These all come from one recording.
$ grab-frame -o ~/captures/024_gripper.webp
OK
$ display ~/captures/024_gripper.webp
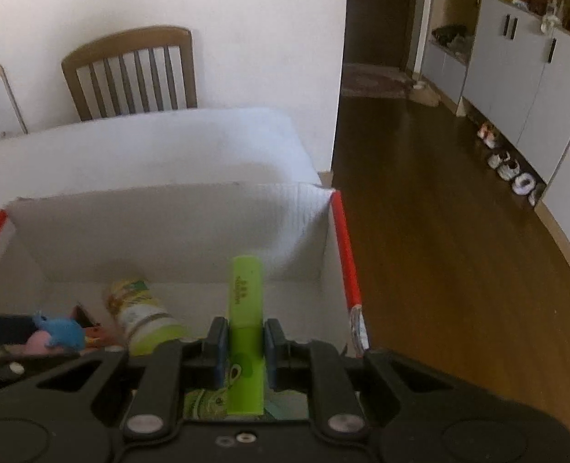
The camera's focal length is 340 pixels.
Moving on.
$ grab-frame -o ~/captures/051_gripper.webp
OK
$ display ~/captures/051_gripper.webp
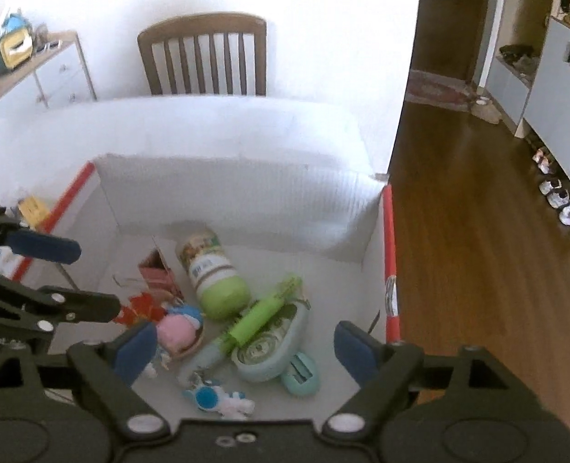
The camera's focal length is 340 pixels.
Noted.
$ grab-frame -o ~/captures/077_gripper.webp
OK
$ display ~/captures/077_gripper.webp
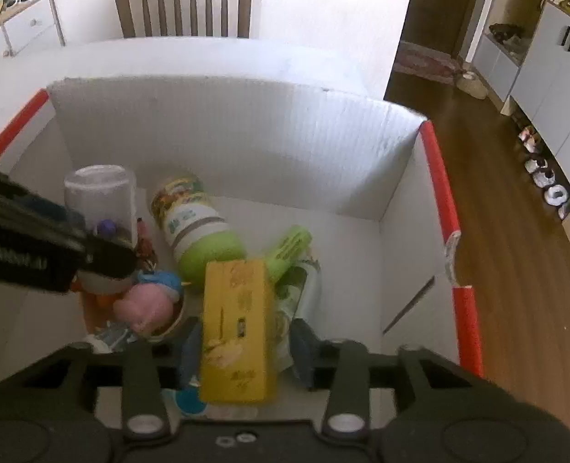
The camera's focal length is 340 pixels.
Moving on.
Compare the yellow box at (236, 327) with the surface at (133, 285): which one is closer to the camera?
the yellow box at (236, 327)

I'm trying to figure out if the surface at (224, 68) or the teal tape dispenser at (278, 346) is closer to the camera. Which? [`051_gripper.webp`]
the teal tape dispenser at (278, 346)

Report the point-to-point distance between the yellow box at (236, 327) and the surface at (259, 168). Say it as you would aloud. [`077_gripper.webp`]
one hundred forty-six millimetres

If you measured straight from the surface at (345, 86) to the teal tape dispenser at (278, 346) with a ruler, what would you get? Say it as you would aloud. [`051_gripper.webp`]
one thousand one hundred fifty-seven millimetres

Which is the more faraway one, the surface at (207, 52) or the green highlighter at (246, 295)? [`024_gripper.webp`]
the surface at (207, 52)

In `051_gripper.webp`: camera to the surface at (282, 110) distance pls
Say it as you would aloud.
five hundred forty-three millimetres

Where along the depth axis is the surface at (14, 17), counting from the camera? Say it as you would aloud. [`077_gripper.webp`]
six hundred fifty-nine millimetres

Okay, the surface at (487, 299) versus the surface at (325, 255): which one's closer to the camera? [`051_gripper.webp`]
the surface at (325, 255)

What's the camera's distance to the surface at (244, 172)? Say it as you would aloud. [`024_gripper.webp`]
four hundred twelve millimetres

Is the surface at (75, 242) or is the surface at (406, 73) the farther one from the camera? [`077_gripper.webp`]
the surface at (406, 73)

